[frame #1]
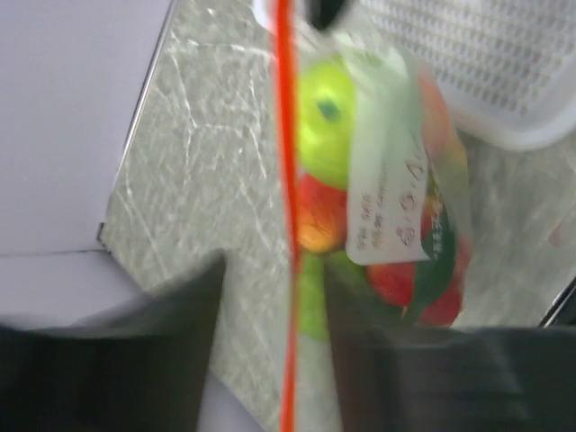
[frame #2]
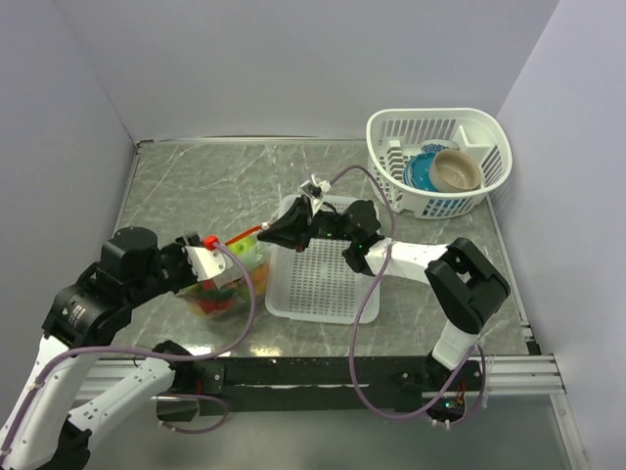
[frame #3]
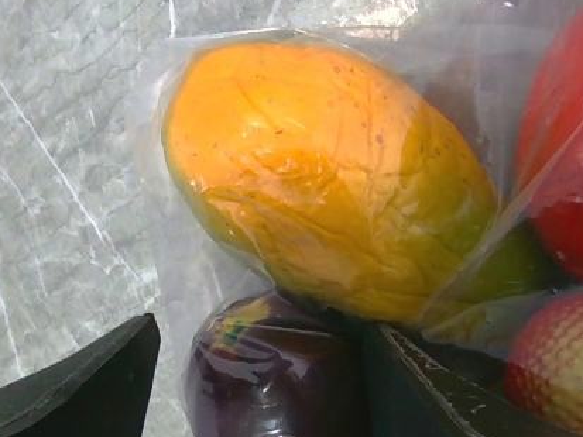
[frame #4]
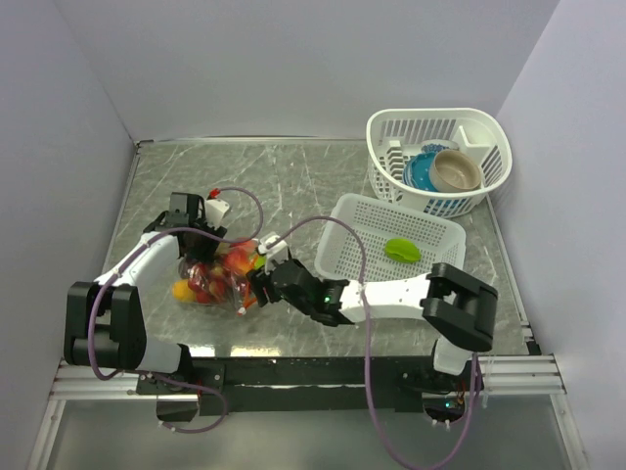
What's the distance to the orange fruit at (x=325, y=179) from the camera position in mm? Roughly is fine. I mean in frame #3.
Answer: 125 millimeters
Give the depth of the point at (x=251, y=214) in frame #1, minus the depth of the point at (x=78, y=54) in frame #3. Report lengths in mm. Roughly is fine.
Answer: 331 millimeters
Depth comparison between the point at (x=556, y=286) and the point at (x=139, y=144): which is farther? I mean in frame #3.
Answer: the point at (x=139, y=144)
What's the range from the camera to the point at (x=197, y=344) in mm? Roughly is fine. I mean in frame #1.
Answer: 106 millimeters
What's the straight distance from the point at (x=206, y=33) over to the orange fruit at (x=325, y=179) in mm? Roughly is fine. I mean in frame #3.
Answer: 87 millimeters
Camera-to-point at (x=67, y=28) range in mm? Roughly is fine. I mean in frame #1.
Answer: 567 millimeters
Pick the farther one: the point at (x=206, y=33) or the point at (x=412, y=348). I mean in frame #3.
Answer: the point at (x=206, y=33)
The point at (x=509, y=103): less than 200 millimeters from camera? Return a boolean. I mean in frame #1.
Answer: false
